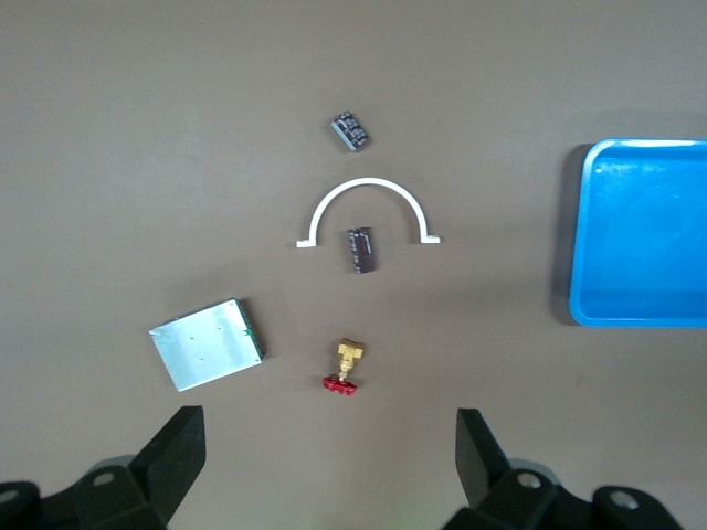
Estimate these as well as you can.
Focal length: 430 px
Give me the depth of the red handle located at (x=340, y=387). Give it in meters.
about 0.615m
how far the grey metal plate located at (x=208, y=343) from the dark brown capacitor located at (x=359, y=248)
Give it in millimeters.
about 250mm
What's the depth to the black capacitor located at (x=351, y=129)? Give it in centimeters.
about 56.5cm
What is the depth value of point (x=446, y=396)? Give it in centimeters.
about 65.9cm
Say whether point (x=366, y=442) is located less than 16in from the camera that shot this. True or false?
false
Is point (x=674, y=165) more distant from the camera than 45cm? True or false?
true
